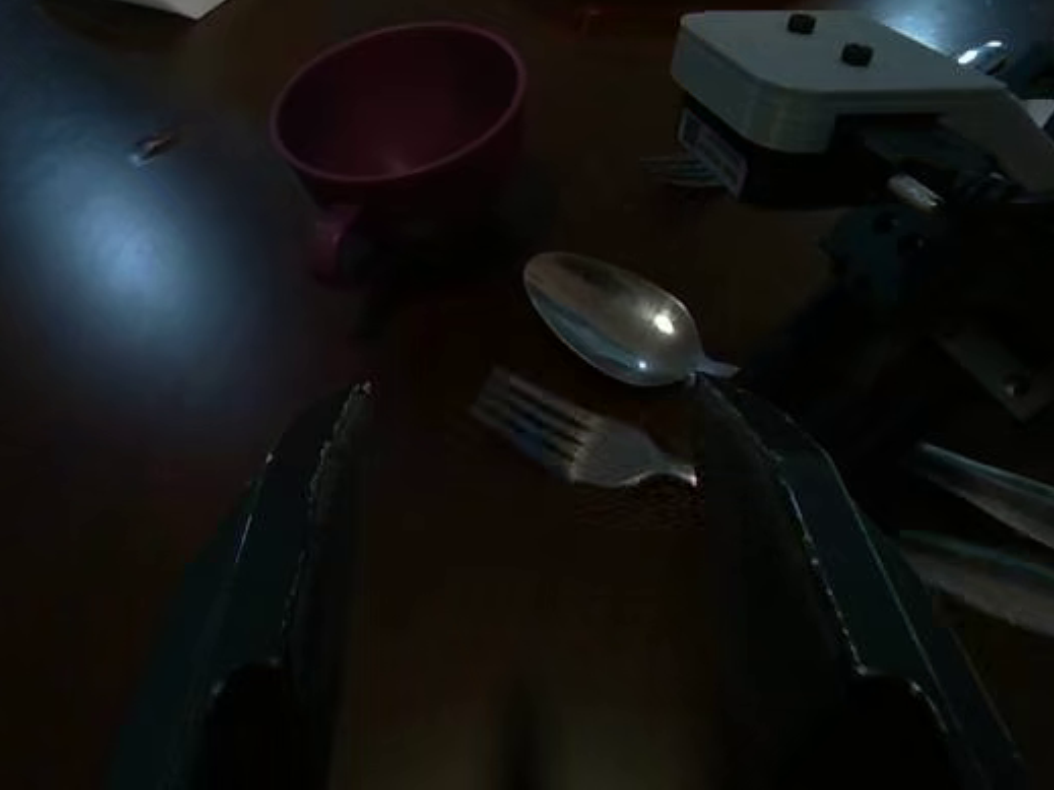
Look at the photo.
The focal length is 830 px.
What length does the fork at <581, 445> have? It measures roughly 0.060 meters.
